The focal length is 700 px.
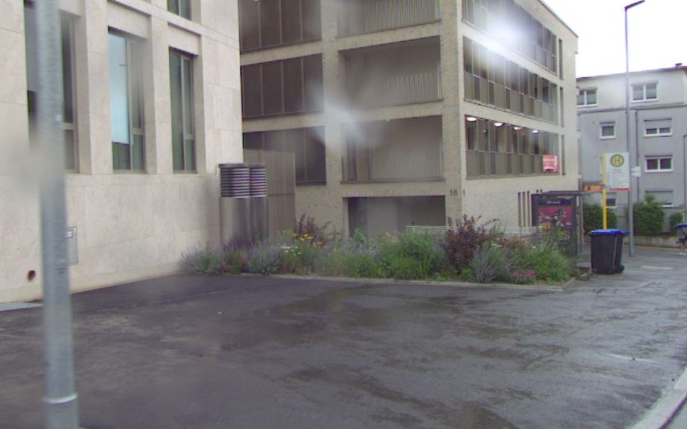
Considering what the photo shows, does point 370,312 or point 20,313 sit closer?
point 20,313

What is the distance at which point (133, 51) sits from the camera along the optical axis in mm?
16578

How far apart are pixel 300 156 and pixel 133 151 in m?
13.9

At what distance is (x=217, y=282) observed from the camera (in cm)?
1511

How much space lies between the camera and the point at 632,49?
31974mm

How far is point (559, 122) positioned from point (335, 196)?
2018cm

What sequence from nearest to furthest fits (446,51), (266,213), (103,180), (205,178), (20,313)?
(20,313) → (103,180) → (205,178) → (266,213) → (446,51)

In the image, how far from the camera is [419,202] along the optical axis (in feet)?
103

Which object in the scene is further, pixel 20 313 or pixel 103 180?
pixel 103 180

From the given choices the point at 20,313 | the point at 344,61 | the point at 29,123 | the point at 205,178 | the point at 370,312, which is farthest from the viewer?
the point at 344,61

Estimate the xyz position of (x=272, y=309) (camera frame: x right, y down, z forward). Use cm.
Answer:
(-114, 145, 1122)

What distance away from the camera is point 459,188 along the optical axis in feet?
89.1

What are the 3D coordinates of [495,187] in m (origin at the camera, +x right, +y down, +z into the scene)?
(6.17, -1.11, 31.09)

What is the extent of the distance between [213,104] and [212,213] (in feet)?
9.86

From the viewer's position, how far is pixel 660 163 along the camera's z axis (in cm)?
6085

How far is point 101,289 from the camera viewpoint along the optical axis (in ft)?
44.5

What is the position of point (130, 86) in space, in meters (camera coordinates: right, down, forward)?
(-5.03, -2.95, 16.05)

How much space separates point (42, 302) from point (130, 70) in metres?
6.72

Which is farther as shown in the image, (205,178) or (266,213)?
(266,213)

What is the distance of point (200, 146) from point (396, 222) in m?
13.7

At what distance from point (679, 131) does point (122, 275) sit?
54.5m

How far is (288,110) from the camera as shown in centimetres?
3014

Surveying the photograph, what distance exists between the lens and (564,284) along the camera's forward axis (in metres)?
15.3
